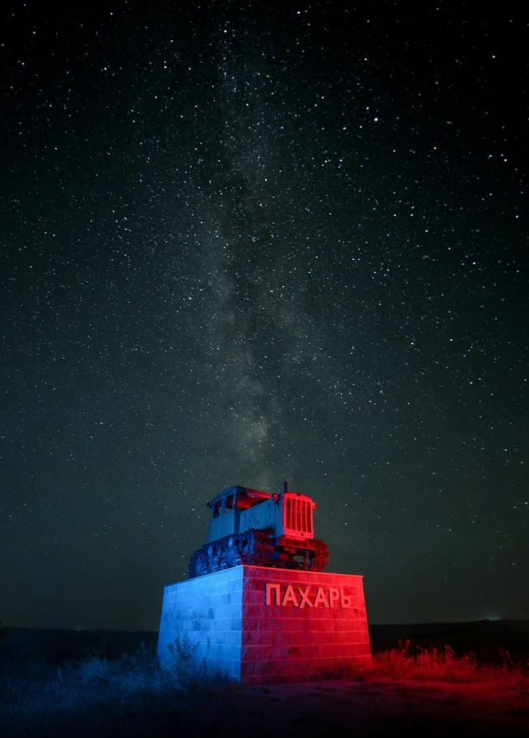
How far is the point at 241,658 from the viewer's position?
11923 mm

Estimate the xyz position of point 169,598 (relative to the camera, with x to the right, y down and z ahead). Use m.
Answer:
(-4.20, 10.48, 18.40)

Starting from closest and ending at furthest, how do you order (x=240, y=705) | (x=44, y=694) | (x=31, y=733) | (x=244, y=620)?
1. (x=31, y=733)
2. (x=240, y=705)
3. (x=44, y=694)
4. (x=244, y=620)

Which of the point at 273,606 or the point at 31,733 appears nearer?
the point at 31,733

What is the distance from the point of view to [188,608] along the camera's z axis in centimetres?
1601

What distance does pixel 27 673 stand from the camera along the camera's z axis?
74.9ft

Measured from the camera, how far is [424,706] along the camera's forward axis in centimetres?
789

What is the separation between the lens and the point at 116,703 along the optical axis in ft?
28.5

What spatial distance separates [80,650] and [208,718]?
4371cm

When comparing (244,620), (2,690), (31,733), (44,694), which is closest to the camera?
(31,733)

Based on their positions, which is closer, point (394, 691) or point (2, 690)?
point (394, 691)

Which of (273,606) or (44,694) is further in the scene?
(273,606)

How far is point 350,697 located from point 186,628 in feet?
28.8

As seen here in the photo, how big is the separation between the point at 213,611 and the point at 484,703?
8.60 metres

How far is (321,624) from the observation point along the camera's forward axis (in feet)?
47.3

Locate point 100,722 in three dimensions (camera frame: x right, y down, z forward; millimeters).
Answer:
(-2735, 6000, 6872)

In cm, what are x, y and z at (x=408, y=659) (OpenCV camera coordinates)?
(505, 1049, 1479)

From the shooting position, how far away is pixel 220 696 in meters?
9.50

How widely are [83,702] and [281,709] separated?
4.38m

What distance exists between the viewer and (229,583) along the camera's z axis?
13640 mm

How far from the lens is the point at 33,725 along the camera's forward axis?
684 cm

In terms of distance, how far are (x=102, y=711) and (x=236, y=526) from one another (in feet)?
37.5

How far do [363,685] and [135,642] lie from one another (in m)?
58.0
